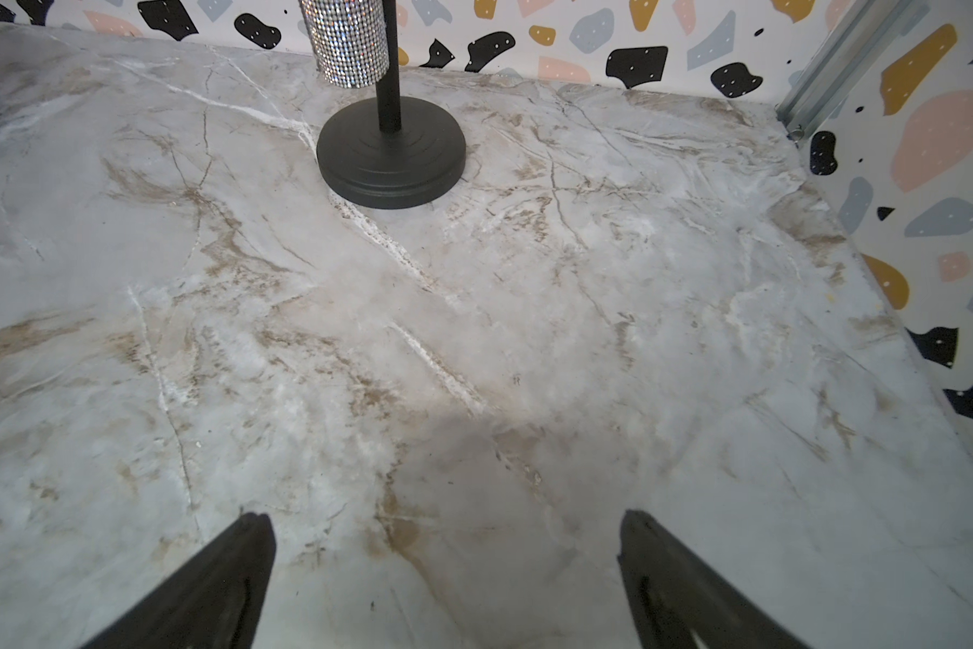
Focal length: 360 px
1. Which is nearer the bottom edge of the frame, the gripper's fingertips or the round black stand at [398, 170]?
the gripper's fingertips
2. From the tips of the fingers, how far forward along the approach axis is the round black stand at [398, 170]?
roughly 205 mm
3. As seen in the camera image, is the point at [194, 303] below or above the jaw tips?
above
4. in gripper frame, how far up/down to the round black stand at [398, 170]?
up: 63 mm
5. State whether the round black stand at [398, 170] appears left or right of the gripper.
left
